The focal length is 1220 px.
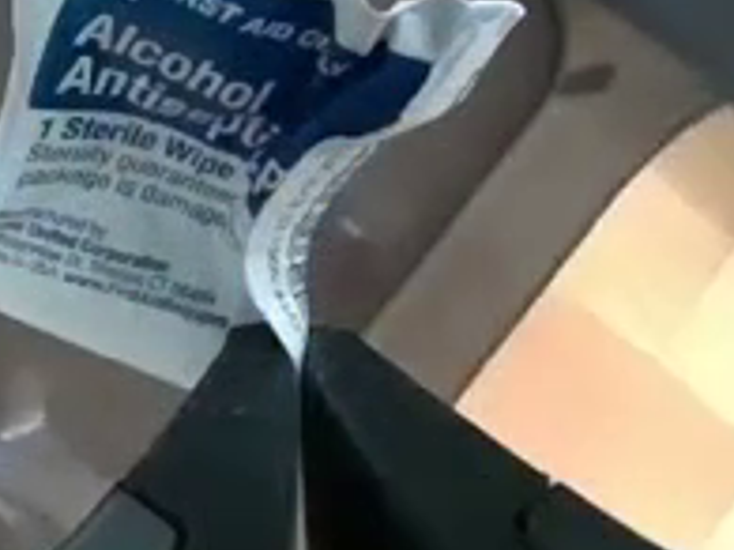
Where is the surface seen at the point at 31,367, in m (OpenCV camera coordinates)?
(-0.066, 0.018, 0.237)

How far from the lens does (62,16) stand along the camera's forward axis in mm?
116

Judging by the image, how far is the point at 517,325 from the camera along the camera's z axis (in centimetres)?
25.8

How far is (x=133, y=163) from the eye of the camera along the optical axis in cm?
12.4

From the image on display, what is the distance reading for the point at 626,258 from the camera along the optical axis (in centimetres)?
26.3

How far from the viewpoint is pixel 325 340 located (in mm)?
103

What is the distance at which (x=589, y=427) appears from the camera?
0.263 meters

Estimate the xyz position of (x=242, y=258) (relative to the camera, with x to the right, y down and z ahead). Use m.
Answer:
(-0.013, -0.002, 0.126)

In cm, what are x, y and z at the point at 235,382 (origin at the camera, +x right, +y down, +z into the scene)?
(-1.0, 0.8, 9.2)

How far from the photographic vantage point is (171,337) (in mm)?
131

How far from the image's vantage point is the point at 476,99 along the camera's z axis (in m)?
0.254

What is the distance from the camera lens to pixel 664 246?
0.264m
